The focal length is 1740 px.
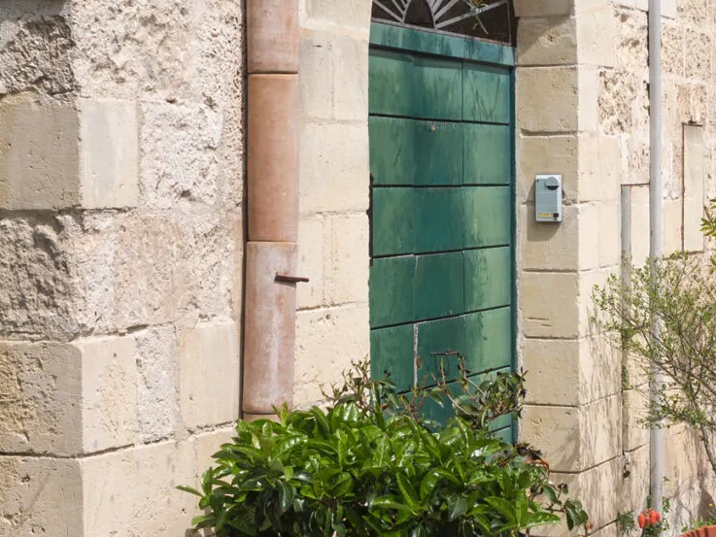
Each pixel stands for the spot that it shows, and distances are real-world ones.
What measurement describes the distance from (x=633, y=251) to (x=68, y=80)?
3716 millimetres

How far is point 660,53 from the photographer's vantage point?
6.99m

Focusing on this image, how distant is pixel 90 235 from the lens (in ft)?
11.8

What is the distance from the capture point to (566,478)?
20.7 feet

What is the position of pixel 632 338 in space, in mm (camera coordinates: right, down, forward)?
(1072, 273, 6739)

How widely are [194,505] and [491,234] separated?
240 cm

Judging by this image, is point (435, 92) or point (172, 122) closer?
point (172, 122)

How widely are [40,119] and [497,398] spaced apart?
6.09 ft

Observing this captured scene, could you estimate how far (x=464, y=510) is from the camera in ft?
12.0

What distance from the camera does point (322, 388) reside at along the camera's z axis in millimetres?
4520

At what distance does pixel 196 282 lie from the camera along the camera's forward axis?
156 inches

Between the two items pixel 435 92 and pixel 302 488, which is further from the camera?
pixel 435 92

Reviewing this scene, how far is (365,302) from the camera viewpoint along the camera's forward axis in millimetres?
4788

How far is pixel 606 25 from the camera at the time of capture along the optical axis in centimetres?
651

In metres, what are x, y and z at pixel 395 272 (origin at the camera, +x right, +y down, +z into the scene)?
(0.12, 0.01, 5.42)

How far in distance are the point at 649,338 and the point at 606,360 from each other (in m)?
0.19

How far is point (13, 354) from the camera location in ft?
12.0

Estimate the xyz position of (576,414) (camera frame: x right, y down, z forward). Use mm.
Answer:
(800, 533, 6349)

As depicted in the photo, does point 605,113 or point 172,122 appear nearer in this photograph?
point 172,122

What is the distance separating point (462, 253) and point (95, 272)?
8.07ft

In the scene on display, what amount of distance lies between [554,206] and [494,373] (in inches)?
32.7
